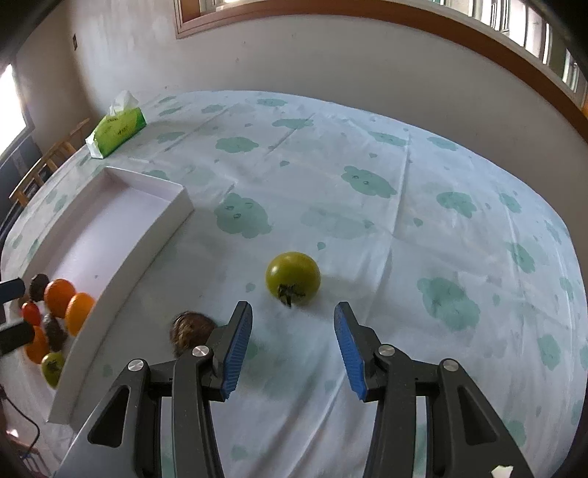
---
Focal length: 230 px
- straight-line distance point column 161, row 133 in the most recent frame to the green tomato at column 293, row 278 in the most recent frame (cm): 41
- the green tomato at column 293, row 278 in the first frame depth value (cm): 14
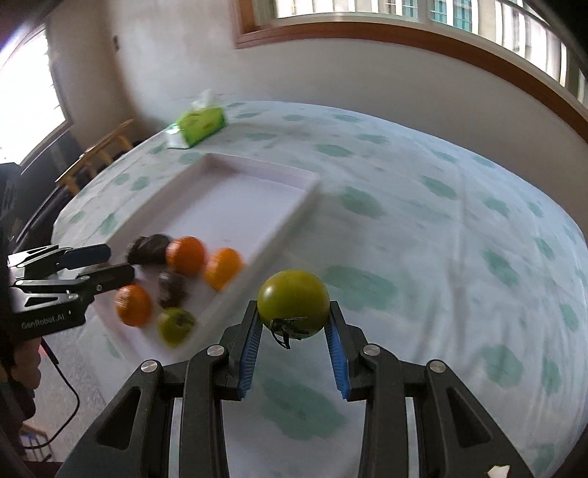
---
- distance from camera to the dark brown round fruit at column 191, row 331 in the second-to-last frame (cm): 12
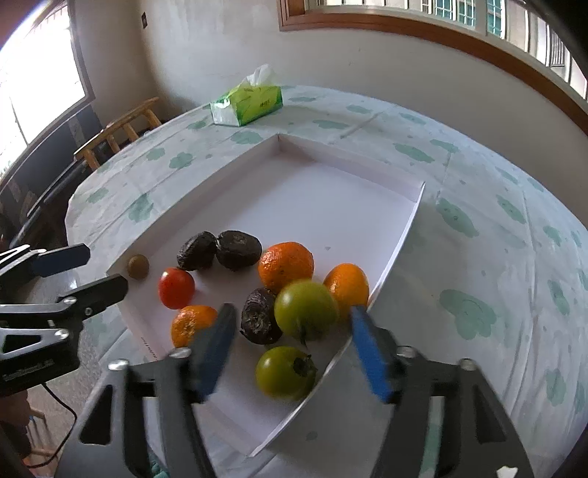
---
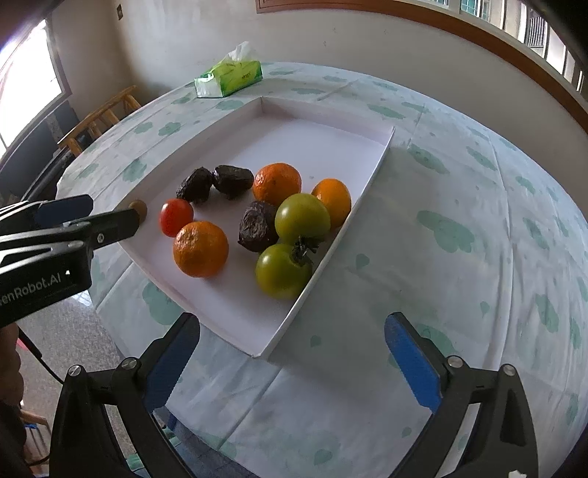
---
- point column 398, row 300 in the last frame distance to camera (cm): 15
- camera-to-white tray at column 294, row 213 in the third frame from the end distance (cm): 24
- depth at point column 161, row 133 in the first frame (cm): 35
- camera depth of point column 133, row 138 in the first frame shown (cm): 36
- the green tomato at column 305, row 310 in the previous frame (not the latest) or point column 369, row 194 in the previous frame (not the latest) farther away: point column 369, row 194 in the previous frame (not the latest)
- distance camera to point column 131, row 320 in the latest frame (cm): 15
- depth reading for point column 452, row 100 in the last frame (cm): 47
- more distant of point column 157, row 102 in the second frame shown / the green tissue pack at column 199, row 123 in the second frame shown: point column 157, row 102 in the second frame shown
